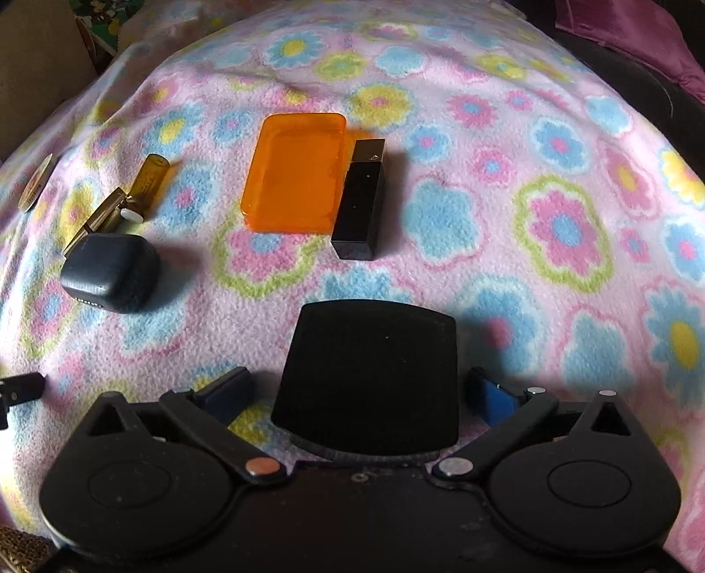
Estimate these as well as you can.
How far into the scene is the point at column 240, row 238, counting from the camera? 18.8 cm
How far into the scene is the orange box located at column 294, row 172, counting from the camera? 18.6 cm
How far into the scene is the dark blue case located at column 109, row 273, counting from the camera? 14.7 cm
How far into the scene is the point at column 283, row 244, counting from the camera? 18.4 cm
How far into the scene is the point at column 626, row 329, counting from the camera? 13.2 cm
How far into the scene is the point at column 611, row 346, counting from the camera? 12.9 cm
